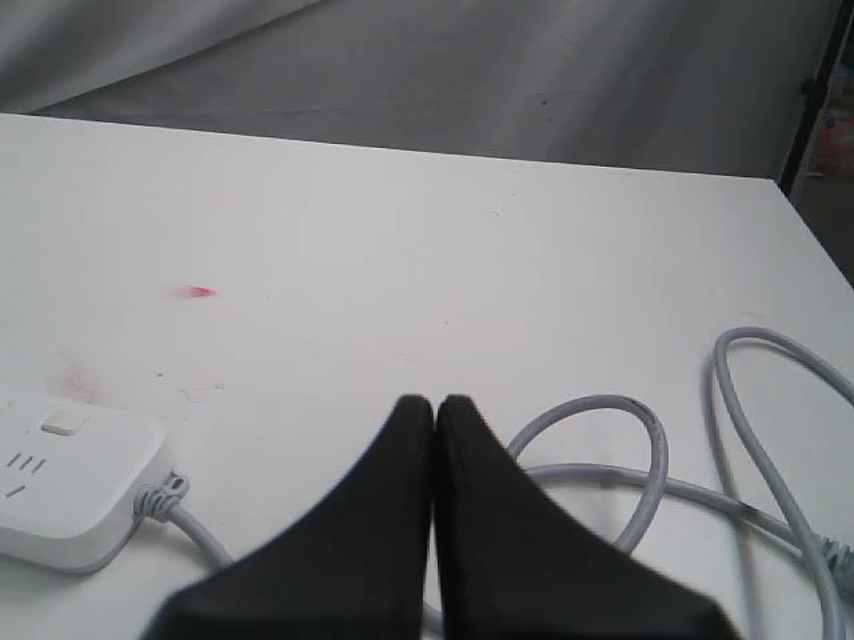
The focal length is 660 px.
How far sideways must you move the gripper to be aligned with the power strip seen at column 78, row 460? Give it in cm.
15.3 centimetres left.
Robot self-check: advance 10 centimetres in gripper direction; still short of the power strip seen at column 78, row 460? Answer yes or no.
Yes.
